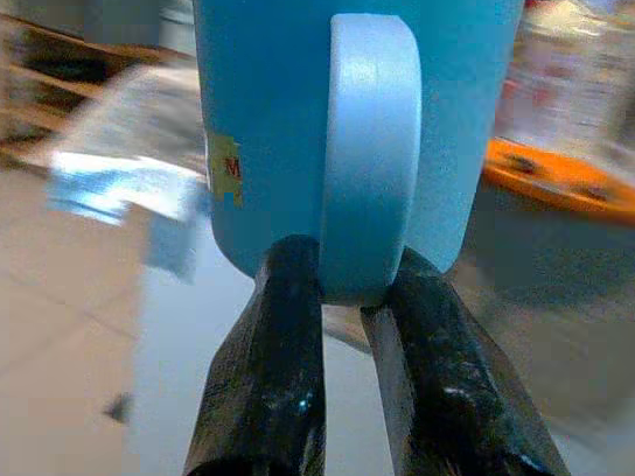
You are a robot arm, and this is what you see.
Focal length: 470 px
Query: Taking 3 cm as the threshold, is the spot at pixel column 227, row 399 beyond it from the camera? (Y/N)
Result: Y.
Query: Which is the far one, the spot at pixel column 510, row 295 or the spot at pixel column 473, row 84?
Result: The spot at pixel column 510, row 295.
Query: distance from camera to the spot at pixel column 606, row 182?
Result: 41 cm.
